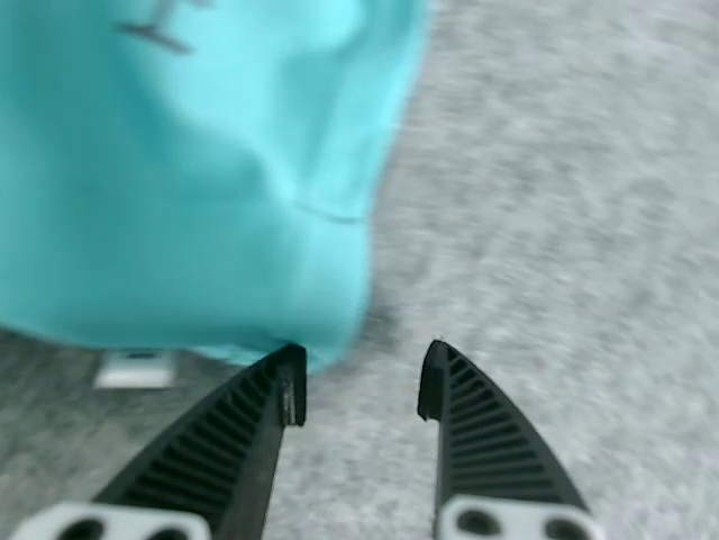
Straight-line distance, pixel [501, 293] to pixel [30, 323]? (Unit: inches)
5.0 inches
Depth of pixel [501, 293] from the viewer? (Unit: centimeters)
14.4 centimeters
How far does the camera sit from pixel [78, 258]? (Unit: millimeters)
134 millimeters
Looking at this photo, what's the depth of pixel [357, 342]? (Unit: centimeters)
14.3 centimeters
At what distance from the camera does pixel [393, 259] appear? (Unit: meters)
0.144 meters
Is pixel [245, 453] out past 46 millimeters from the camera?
yep
